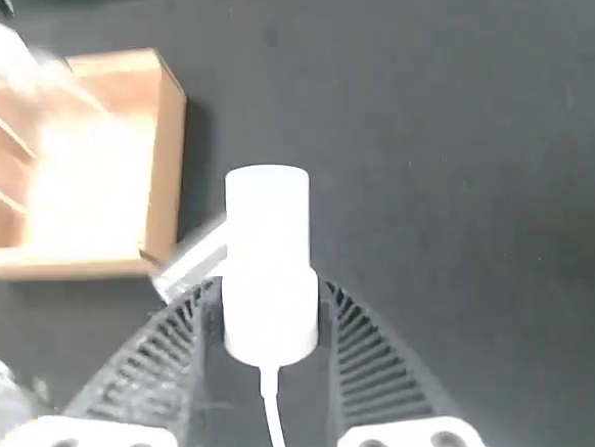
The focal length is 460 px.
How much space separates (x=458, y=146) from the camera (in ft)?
1.079

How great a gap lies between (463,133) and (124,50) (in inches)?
12.15

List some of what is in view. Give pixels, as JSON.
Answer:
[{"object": "dip tube", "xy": [273, 422]}]

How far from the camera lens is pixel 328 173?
1.131 ft

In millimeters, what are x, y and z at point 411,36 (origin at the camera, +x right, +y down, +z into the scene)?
(90, -147, 364)

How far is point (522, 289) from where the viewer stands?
292 mm

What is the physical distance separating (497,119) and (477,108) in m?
0.016

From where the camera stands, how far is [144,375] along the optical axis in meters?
0.095

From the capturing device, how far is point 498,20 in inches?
13.85

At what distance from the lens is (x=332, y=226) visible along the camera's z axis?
1.090 ft

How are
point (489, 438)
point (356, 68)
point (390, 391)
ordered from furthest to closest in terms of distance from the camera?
point (356, 68) → point (489, 438) → point (390, 391)

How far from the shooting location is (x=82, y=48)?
43.9cm

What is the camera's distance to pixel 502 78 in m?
0.337

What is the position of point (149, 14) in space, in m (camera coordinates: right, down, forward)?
(-0.136, -0.192, 0.431)

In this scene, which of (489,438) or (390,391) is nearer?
(390,391)

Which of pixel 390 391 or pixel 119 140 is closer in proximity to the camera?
pixel 390 391

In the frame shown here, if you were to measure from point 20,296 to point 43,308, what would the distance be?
0.083 ft

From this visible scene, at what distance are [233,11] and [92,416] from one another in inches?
15.48
